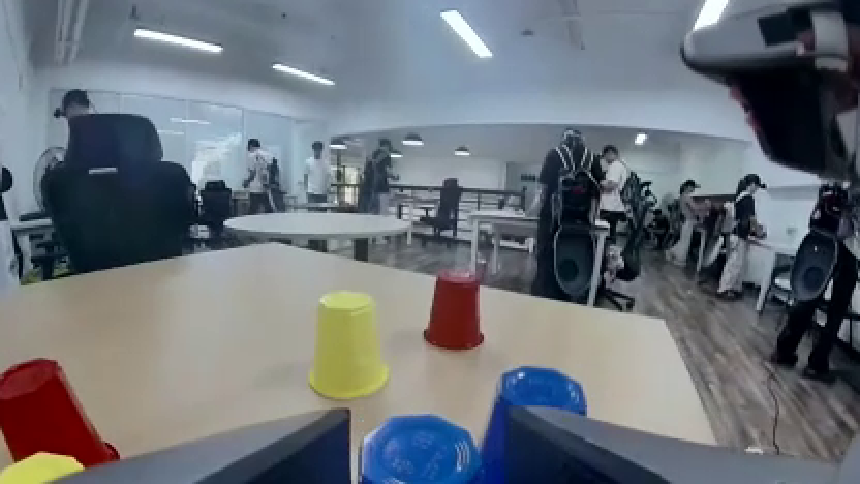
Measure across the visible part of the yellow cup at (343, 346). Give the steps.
Physical size ≈ 5.5 cm
Edges: (315, 346), (379, 346)
Size in pixels = 379 - 315 = 64 px
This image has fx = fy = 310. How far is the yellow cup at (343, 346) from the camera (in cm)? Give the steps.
Distance = focal length · physical size / size in pixels = 310 · 5.5 / 64 = 26.6 cm
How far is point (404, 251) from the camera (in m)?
4.768
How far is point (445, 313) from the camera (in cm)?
34.3
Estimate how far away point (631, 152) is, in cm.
486.8
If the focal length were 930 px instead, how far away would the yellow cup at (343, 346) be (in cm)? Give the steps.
Distance = focal length · physical size / size in pixels = 930 · 5.5 / 64 = 79.9 cm
